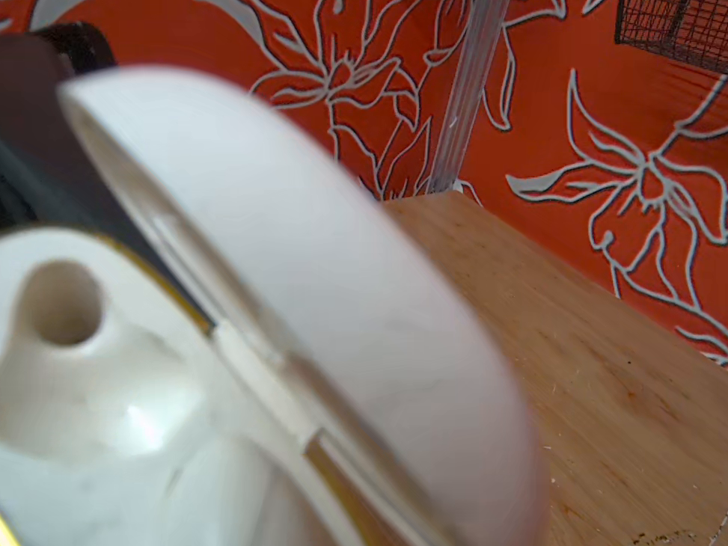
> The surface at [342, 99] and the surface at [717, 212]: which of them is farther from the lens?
I'd go with the surface at [342, 99].
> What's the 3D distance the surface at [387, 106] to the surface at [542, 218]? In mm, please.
That's roughly 283mm.
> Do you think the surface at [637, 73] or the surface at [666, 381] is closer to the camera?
Should be the surface at [666, 381].
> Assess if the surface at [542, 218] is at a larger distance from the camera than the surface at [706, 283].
yes
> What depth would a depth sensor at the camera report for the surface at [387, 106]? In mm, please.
Its depth is about 785mm.
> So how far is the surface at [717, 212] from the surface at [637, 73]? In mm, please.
187mm
